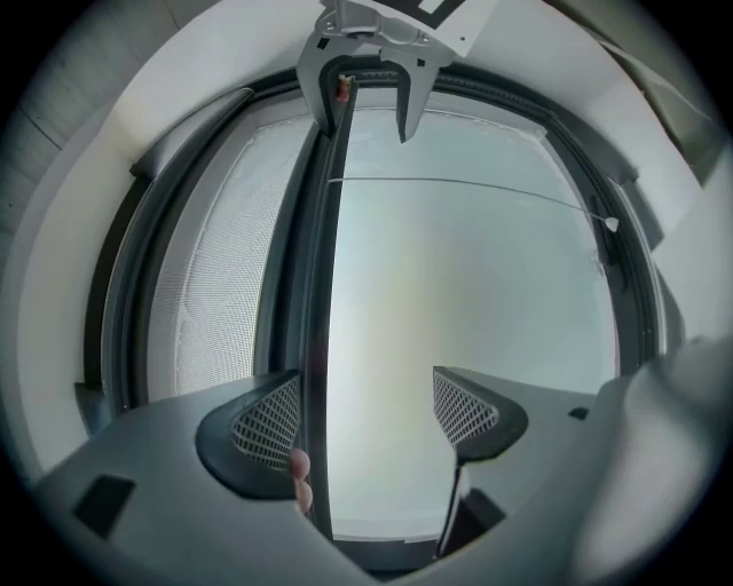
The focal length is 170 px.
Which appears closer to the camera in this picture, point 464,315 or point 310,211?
point 310,211

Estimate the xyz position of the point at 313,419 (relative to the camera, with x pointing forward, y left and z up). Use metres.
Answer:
(0.078, 0.029, -0.069)

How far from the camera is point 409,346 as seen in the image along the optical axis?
164mm

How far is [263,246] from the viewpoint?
206mm

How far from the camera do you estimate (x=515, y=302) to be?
166 mm

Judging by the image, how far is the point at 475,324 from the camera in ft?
0.539

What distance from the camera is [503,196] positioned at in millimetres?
203

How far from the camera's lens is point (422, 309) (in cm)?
17.3

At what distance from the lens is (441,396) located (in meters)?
0.077

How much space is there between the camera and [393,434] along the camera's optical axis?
142 mm

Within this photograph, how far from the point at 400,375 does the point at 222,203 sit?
1.274 ft

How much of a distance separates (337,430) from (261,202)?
322 mm

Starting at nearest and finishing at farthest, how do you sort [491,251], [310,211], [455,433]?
1. [455,433]
2. [310,211]
3. [491,251]

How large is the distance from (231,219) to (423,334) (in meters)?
0.322

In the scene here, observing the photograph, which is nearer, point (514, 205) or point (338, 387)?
point (338, 387)

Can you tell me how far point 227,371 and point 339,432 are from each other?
0.152 meters

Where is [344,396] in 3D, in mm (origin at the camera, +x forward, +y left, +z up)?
(156, 22, -106)

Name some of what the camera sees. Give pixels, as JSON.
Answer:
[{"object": "bar", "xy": [317, 285]}]
